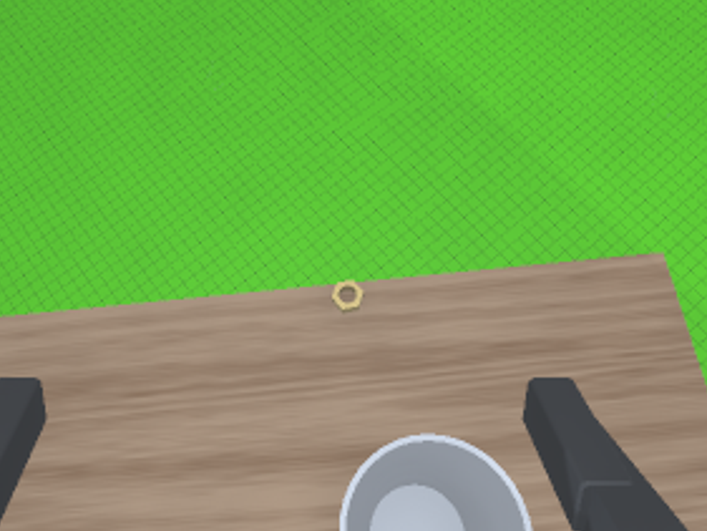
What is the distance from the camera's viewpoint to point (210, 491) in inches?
18.74

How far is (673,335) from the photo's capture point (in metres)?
0.511

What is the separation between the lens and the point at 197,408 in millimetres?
493

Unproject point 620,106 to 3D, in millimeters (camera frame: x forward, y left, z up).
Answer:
(570, -203, 124)

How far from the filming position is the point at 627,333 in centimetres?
51.1

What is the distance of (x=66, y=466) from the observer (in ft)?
1.574

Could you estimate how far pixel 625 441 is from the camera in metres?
0.489

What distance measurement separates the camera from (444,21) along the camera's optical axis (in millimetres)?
598

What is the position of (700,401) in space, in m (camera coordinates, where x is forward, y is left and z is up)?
(0.497, -0.217, -0.083)

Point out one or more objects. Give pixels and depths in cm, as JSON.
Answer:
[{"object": "nut", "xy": [348, 305], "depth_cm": 50.6}]

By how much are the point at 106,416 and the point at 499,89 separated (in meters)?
0.379

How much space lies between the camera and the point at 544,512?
475mm
